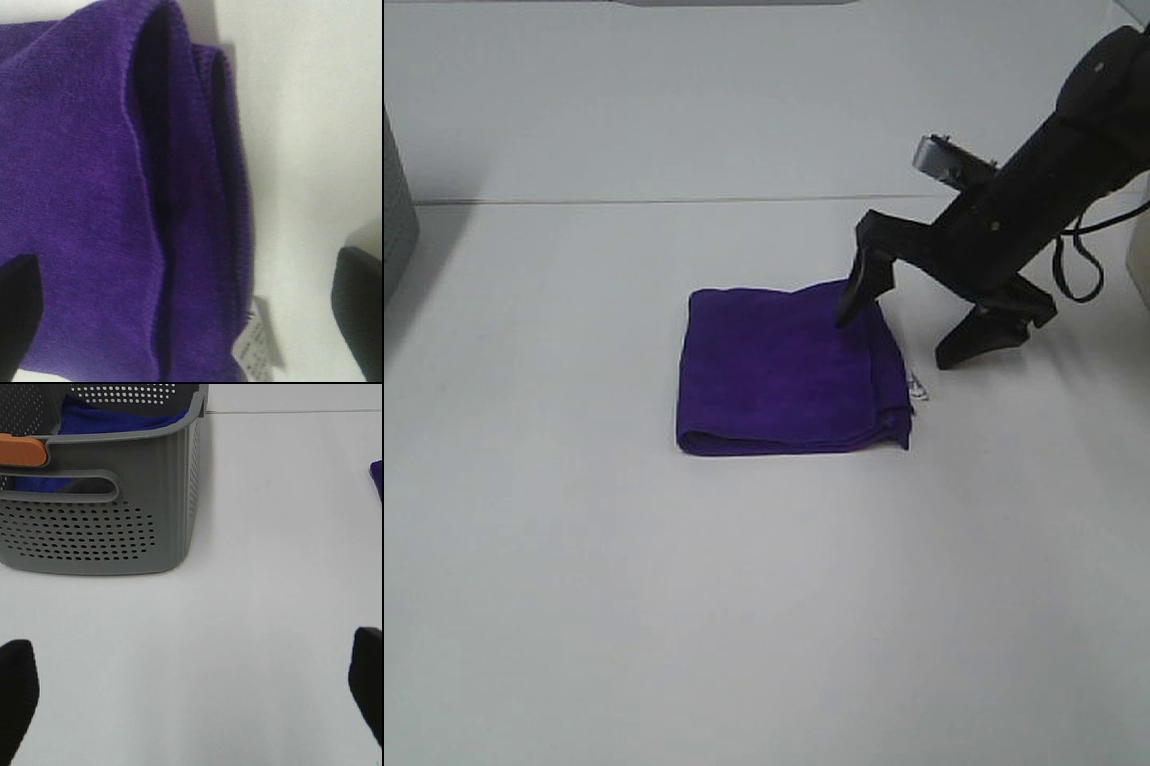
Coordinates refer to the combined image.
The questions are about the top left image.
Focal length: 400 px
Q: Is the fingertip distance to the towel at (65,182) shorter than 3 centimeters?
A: no
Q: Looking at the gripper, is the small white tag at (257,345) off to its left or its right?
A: right
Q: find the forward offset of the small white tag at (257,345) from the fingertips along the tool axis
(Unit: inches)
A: 0.4
